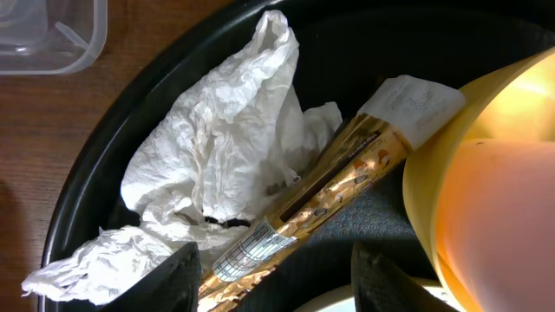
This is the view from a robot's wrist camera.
TCP to the shallow black tray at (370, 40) along tool axis	68 mm
the shallow black tray lateral offset from the jaws	right: 43 mm
